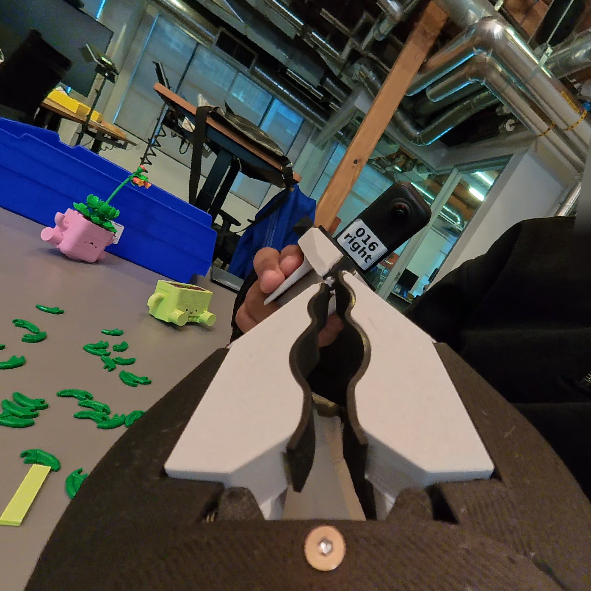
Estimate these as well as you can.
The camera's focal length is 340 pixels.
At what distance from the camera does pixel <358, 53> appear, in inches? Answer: 164.8 in
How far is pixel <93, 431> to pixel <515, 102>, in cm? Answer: 328.3 cm
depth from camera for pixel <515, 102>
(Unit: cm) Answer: 249.9 cm
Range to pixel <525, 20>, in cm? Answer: 279.1 cm
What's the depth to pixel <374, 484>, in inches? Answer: 2.9 in
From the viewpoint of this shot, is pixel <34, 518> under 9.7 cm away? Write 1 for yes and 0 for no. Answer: 0
